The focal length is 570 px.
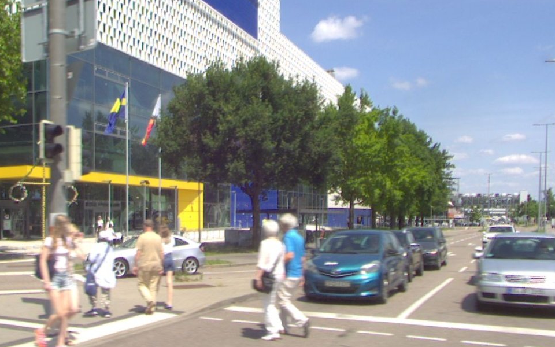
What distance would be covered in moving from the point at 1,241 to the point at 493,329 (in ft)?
117

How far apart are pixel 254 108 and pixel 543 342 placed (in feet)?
70.9

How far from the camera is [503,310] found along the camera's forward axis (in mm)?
11434

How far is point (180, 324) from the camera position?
9.14m

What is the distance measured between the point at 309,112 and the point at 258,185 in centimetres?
635

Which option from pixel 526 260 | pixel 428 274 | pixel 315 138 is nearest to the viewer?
pixel 526 260

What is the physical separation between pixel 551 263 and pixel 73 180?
8.55m

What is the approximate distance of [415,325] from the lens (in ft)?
30.8

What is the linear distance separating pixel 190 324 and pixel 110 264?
6.13ft

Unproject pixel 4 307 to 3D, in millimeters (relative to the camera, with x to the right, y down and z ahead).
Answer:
(-5432, 2546, 10514)

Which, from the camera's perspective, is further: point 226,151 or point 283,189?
point 283,189

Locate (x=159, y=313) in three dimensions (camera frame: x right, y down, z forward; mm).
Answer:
(-2153, 2466, 10103)

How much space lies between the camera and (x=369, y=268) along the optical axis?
11.9 m

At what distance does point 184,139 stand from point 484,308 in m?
24.4

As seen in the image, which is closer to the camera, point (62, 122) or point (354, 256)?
point (62, 122)

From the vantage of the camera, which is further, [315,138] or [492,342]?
[315,138]

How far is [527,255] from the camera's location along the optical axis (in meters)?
13.1

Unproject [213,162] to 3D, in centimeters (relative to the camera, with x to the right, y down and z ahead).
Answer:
(-361, -61, 3143)

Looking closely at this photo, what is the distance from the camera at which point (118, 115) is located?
35484mm

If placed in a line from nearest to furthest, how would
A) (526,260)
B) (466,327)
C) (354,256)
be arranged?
(466,327) < (526,260) < (354,256)

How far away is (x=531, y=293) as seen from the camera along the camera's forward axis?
10254 millimetres

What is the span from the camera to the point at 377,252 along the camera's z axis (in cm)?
1345

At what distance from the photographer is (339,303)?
11962mm
